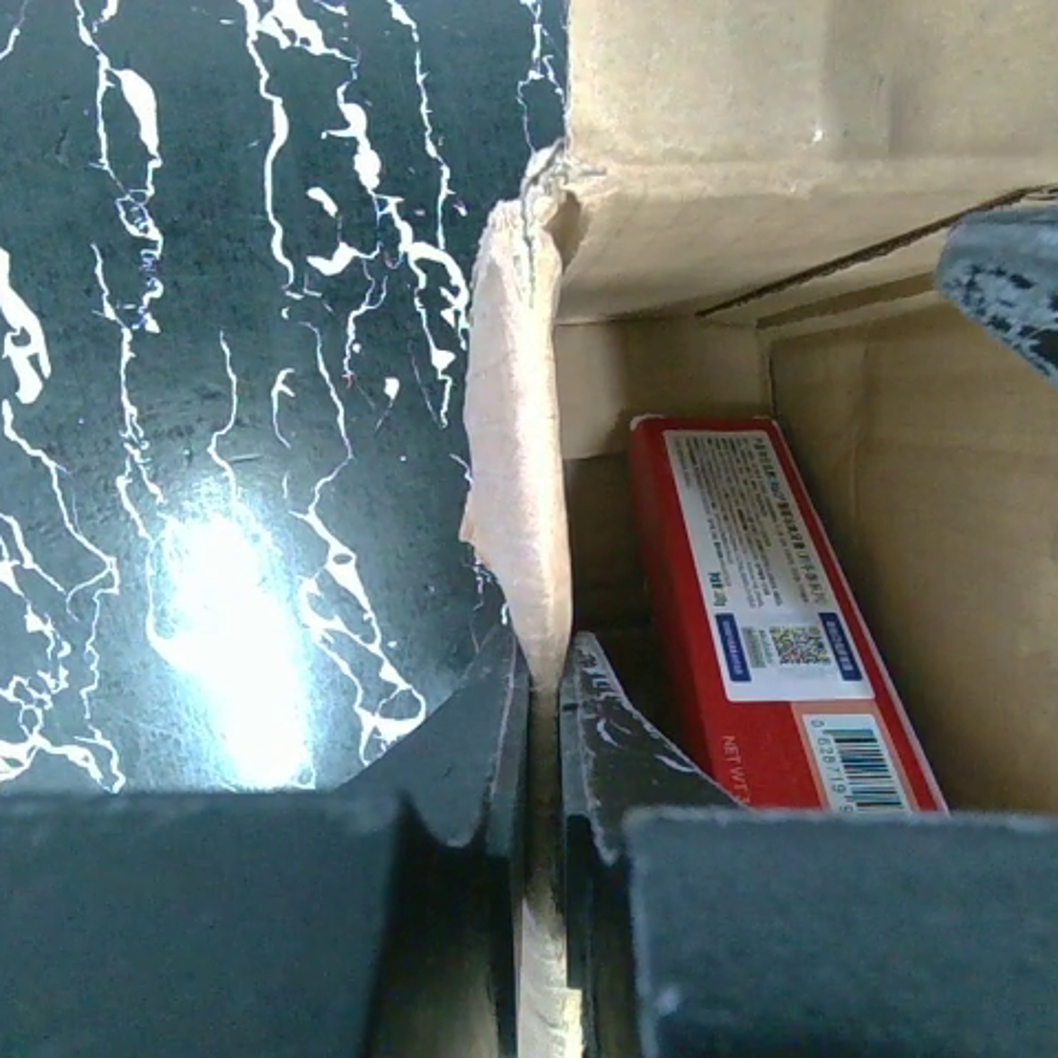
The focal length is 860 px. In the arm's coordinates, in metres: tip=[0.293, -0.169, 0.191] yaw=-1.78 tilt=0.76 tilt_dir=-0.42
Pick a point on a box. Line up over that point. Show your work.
Box: pixel (785, 153)
Going straight down, the gripper lands at: (456, 525)
Gap right in the picture ≈ 0.022 m
Gap up in the picture ≈ 0.072 m
Picture right, in the arm's axes = (cos(yaw), sin(yaw)) = (cos(-1.78), sin(-1.78)) = (-0.208, -0.978)
Picture up, in the arm's axes = (-sin(yaw), cos(yaw)) = (0.978, -0.208)
Move = gap right · picture right + gap up · picture up = 0.022 · (-0.208, -0.978) + 0.072 · (0.978, -0.208) = (0.066, -0.036) m
New position = tip + move = (0.293, -0.169) + (0.066, -0.036) = (0.359, -0.205) m
Distance to move = √(0.066² + (-0.036)²) = 0.075 m
Lined up already (within 0.02 m)? 0.075 ≥ 0.02, so no
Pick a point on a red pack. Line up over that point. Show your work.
Red pack: pixel (790, 710)
Going straight down, the gripper lands at: (456, 525)
Gap right in the picture ≈ 0.067 m
Gap up in the picture ≈ -0.028 m
Picture right, in the arm's axes = (cos(yaw), sin(yaw)) = (cos(-1.78), sin(-1.78)) = (-0.208, -0.978)
Picture up, in the arm's axes = (-sin(yaw), cos(yaw)) = (0.978, -0.208)
Move = gap right · picture right + gap up · picture up = 0.067 · (-0.208, -0.978) + (-0.028) · (0.978, -0.208) = (-0.041, -0.060) m
New position = tip + move = (0.293, -0.169) + (-0.041, -0.060) = (0.252, -0.229) m
Distance to move = √((-0.041)² + (-0.060)²) = 0.073 m
Lined up already (within 0.02 m)? 0.073 ≥ 0.02, so no
